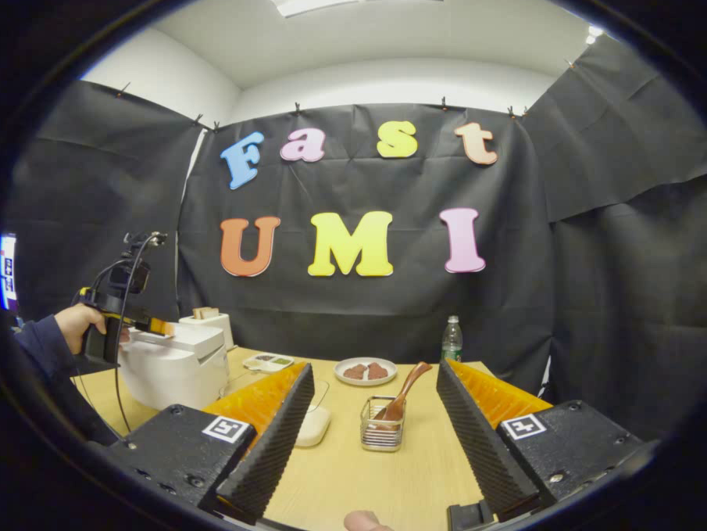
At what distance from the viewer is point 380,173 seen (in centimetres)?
100.9

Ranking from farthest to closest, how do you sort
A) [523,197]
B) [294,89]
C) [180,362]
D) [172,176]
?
[294,89]
[172,176]
[523,197]
[180,362]

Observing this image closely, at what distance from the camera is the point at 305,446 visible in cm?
33.5

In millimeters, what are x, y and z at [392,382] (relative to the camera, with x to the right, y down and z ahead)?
(109, 388, 651)

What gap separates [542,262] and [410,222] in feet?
2.00

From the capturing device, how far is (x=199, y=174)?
3.543ft

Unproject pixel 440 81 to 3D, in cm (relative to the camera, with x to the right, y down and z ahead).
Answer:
(48.9, -124.4, 102.8)

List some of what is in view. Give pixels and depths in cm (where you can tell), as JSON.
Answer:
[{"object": "cooker", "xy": [174, 364], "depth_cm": 32.8}, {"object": "wire chopstick holder", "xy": [382, 432]}, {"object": "table", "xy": [369, 473]}, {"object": "wooden spoon", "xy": [410, 379], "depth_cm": 41.1}, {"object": "small tray", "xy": [268, 363], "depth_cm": 76.2}]

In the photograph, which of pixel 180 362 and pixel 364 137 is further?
pixel 364 137

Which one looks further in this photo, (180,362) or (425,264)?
(425,264)

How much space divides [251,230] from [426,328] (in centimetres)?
88.0

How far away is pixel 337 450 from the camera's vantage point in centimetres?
33.0

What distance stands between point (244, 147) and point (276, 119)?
24.1cm

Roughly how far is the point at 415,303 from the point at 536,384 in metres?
0.78

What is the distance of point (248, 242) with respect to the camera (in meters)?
1.05

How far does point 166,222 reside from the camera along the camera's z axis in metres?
0.95

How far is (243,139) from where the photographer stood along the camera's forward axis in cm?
108.4

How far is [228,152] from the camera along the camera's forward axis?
3.566ft
